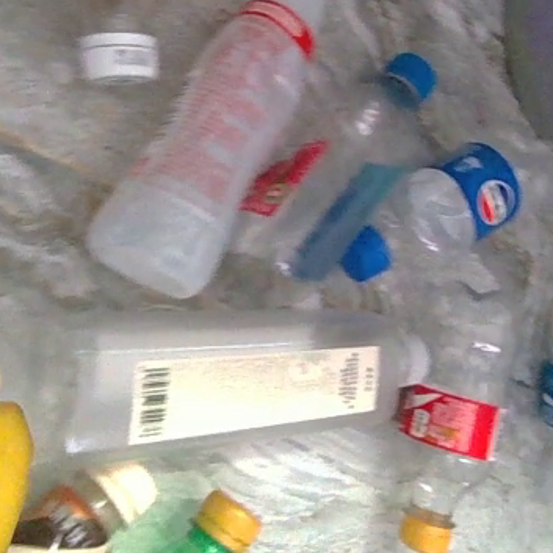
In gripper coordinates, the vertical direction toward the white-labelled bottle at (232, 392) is down.
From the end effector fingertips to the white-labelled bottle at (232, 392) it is 18.3 cm.
